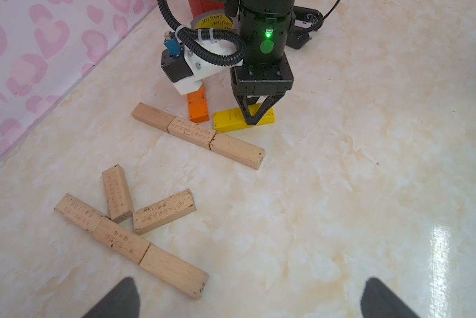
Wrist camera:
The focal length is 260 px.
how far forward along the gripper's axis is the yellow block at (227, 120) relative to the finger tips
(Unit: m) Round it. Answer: Around 0.29 m to go.
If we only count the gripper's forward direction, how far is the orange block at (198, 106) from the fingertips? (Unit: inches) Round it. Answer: 13 in in the pointing direction.
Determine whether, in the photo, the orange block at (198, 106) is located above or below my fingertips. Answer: The orange block at (198, 106) appears above the fingertips in the photo.
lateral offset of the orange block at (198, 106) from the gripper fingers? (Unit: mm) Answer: 80 mm to the left to line up with the orange block at (198, 106).
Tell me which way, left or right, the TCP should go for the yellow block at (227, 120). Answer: Hmm, left.
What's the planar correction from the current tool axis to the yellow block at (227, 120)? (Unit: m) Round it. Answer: The in-plane displacement from the gripper axis to the yellow block at (227, 120) amounts to 0.03 m to the left and 0.06 m down.
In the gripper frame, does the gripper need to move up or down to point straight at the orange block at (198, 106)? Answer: To aim directly at the orange block at (198, 106), the end effector must shift, in its own frame, down.
